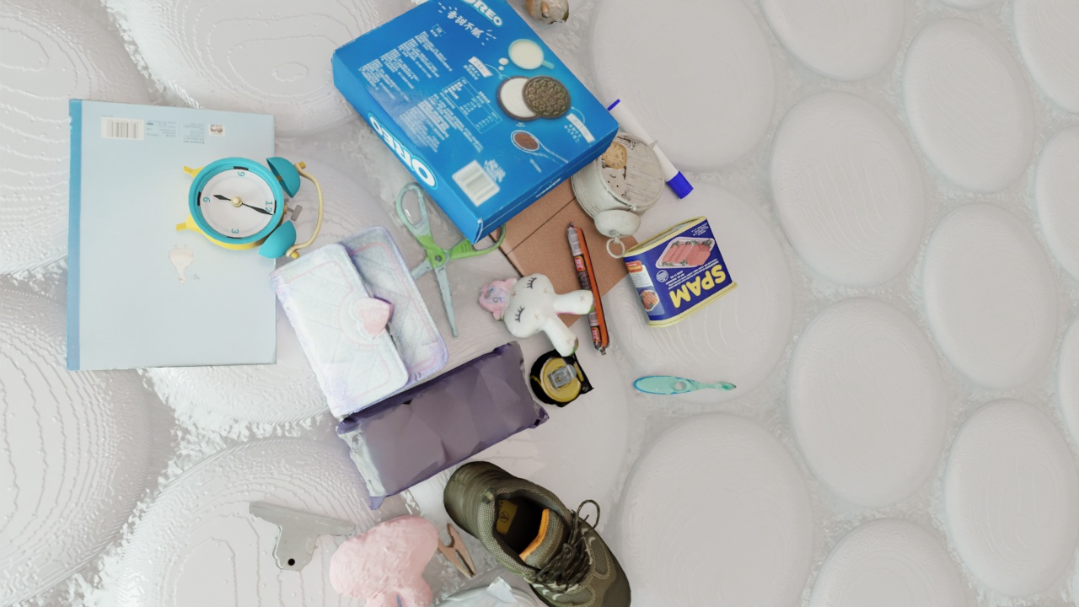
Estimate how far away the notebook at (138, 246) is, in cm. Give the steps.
Edges: (170, 107), (170, 366)
Physical size ≈ 24.6 cm
Size in the image = 366 − 107 = 259 px
Focal length ≈ 770 px
Distance from the camera = focal length × physical size ÷ size in the image = 770 × 24.6 ÷ 259 = 73.1 cm
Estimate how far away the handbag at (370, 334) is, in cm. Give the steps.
Edges: (322, 246), (393, 395)
Physical size ≈ 16.2 cm
Size in the image = √((393 − 322)² + (395 − 246)²) = 165 px
Distance from the camera = focal length × physical size ÷ size in the image = 770 × 16.2 ÷ 165 = 75.6 cm
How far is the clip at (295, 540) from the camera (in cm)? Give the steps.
Edges: (249, 508), (354, 530)
Physical size ≈ 10.2 cm
Size in the image = √((354 − 249)² + (530 − 508)²) = 107 px
Distance from the camera = focal length × physical size ÷ size in the image = 770 × 10.2 ÷ 107 = 73.4 cm
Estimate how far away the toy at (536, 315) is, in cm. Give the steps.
Edges: (478, 298), (576, 336)
Physical size ≈ 11.3 cm
Size in the image = √((576 − 478)² + (336 − 298)²) = 105 px
Distance from the camera = focal length × physical size ÷ size in the image = 770 × 11.3 ÷ 105 = 82.9 cm
